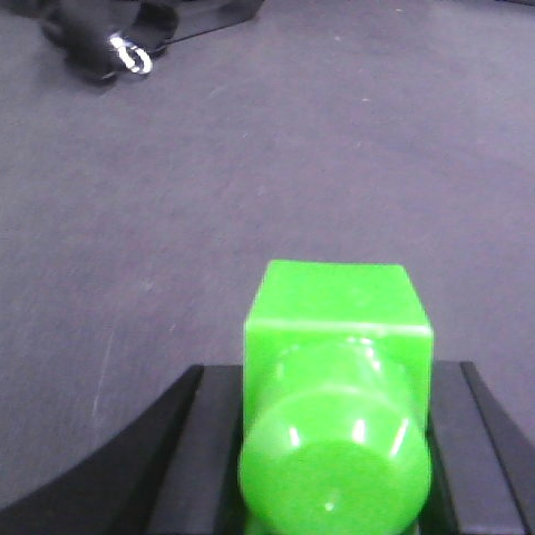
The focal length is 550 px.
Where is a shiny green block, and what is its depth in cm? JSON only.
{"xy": [336, 463], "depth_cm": 8.0}
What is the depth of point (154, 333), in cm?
34.8
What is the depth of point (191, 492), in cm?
8.1
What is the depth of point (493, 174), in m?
0.521
